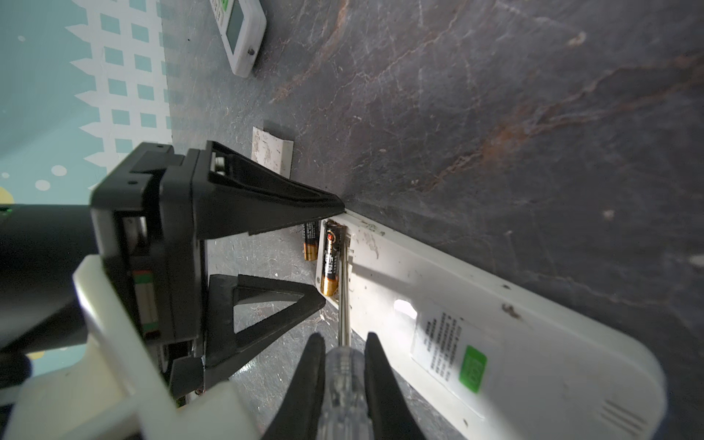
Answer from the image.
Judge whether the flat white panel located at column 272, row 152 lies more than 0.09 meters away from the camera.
Yes
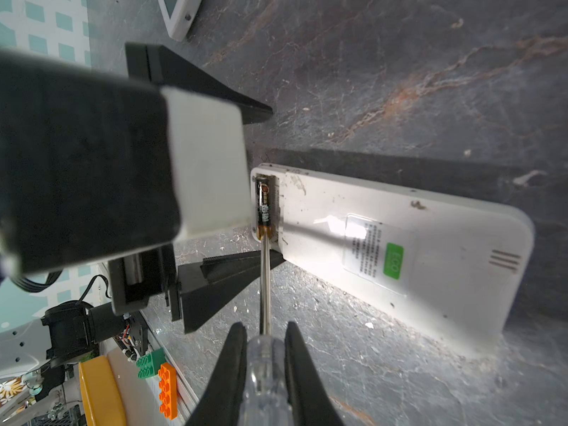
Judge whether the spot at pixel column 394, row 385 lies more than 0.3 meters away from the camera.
No
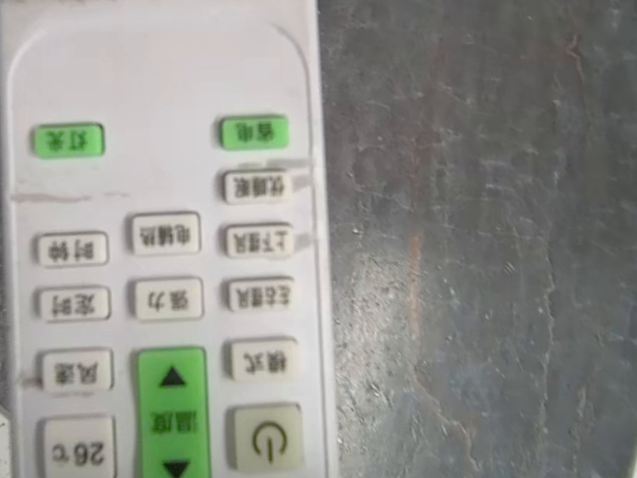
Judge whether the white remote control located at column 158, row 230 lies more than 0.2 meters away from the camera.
No
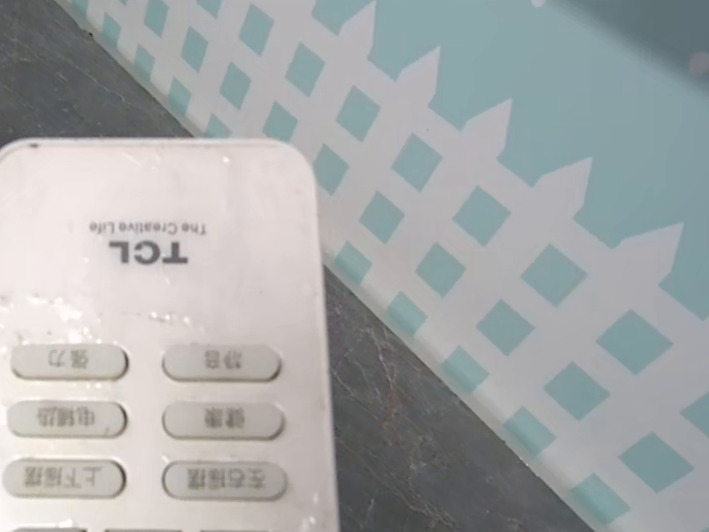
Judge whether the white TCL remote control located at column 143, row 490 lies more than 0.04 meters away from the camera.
Yes
